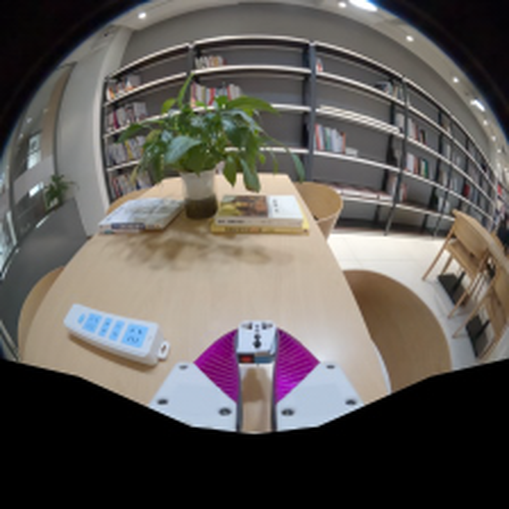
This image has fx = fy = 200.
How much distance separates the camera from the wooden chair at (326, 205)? I'd estimate 85.3 cm.
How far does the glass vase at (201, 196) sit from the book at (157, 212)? I'd say 13.6 cm.
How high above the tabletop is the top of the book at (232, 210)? It reaches 4.4 cm.
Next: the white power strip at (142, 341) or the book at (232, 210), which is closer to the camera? I'd say the white power strip.
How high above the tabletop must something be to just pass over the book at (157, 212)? Its top is 3.5 cm up.
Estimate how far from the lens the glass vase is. The camera is 50.1 cm from the glass vase.
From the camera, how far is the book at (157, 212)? I'd estimate 50.8 cm.
